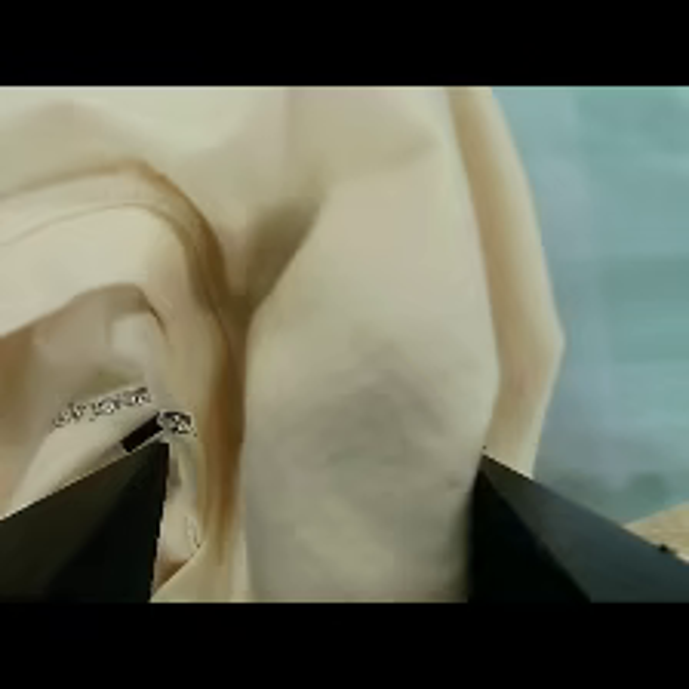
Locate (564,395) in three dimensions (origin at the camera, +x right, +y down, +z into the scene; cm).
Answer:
(8.6, 1.4, 26.1)

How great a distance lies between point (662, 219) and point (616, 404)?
0.072m

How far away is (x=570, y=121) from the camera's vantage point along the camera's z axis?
27.9cm

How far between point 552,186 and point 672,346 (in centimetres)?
7.2

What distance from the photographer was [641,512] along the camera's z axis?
0.840 feet

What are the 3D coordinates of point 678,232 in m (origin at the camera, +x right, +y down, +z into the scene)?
(0.132, -0.046, 0.273)

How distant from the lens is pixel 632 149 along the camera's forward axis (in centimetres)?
27.8

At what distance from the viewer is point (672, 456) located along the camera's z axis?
25.9 cm

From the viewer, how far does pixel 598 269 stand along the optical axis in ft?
0.883

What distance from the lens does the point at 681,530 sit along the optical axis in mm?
239

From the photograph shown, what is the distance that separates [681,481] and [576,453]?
0.038m

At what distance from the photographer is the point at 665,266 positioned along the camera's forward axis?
0.271 metres

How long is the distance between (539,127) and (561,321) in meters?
0.075

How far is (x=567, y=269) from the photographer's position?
268 mm

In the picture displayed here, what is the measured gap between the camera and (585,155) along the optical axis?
0.277 m

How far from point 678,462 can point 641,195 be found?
0.099m

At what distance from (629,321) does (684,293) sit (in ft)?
0.079

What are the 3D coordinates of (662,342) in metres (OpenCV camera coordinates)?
(0.123, -0.005, 0.266)
